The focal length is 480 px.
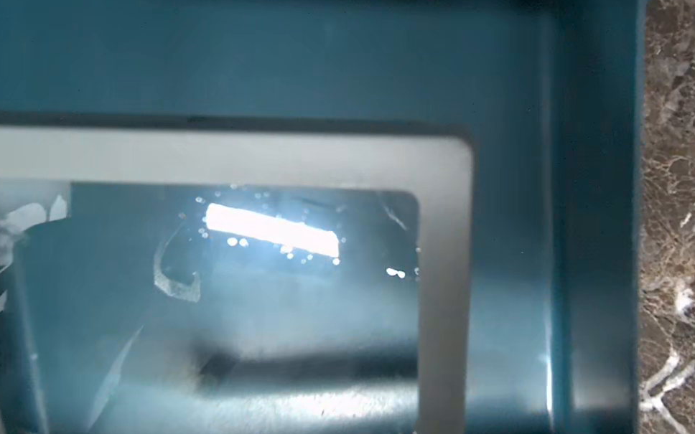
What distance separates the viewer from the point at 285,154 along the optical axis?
0.256ft

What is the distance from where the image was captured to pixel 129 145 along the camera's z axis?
0.271 ft

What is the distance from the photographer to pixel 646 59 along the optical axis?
20.8 centimetres

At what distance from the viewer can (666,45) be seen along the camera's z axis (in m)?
0.206

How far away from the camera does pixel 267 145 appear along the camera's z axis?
0.258ft

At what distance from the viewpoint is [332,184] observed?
0.078 m

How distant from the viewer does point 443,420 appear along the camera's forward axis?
0.077 meters

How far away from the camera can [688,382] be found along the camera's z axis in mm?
207
